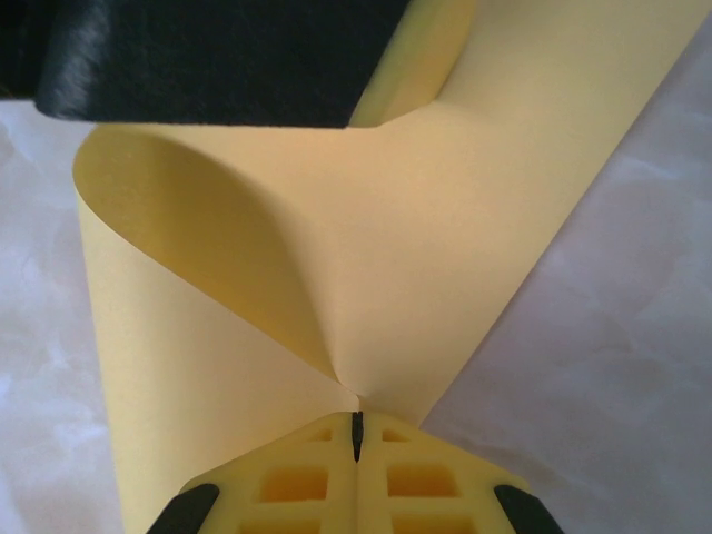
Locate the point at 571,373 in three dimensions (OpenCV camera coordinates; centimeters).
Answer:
(4.4, 2.1, 8.8)

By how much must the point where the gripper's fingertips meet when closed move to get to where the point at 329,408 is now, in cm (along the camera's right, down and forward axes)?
(-0.6, -0.5, 0.2)

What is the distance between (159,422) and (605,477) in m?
0.10

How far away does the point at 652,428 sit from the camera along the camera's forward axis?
0.09 m

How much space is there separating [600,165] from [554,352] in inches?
1.53

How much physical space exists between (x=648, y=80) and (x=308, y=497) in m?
0.10

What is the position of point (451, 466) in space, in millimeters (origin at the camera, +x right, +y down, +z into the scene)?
(15, 31, 69)

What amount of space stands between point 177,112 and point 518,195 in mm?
68

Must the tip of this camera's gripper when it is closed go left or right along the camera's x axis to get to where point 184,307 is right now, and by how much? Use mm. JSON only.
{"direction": "left", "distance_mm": 40}

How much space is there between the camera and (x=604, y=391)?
0.09 m

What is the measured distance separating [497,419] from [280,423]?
4.7 centimetres

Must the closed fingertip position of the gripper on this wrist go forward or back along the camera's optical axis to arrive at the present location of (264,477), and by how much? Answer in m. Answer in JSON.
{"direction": "back", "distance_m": 0.024}

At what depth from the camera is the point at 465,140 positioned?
0.09 m

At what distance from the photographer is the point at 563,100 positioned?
0.09 meters

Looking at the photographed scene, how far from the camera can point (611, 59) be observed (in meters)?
0.09

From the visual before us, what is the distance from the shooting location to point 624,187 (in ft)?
0.28

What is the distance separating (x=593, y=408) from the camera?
0.285 ft

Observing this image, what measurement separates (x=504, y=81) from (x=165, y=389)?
0.334ft

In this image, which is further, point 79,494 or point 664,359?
point 79,494

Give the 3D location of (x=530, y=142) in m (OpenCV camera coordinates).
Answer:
(0.036, -0.027, 0.090)

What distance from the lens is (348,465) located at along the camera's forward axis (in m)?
0.07

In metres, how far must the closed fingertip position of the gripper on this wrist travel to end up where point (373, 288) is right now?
0.03

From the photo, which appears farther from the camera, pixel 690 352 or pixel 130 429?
pixel 130 429

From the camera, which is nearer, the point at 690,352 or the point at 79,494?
the point at 690,352

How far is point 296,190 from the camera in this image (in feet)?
0.32
